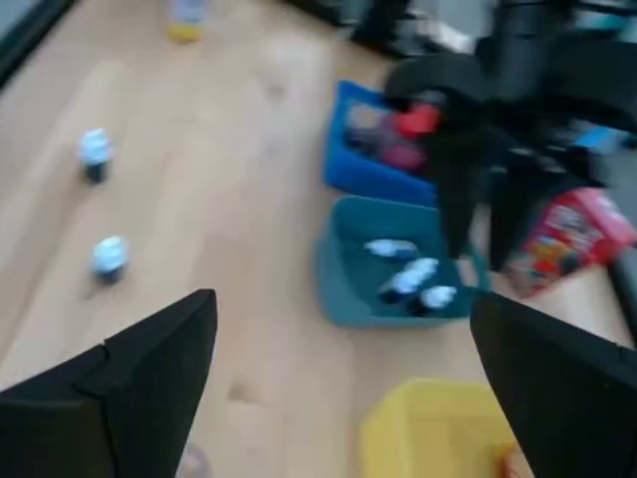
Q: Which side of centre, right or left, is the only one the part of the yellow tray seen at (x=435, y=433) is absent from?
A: left
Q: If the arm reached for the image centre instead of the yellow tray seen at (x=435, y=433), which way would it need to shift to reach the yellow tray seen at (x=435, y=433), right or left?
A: right
